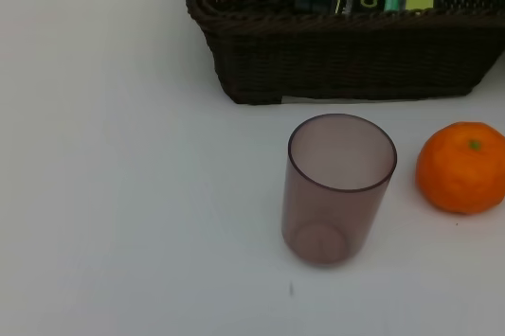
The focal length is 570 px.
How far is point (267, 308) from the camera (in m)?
0.412
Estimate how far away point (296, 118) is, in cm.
51.9
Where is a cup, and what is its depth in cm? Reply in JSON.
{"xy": [343, 158], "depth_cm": 39.4}
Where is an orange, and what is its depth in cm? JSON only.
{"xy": [467, 163], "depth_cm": 43.2}
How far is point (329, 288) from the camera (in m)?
0.421
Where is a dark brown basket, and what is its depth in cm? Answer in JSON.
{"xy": [275, 52], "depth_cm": 47.3}
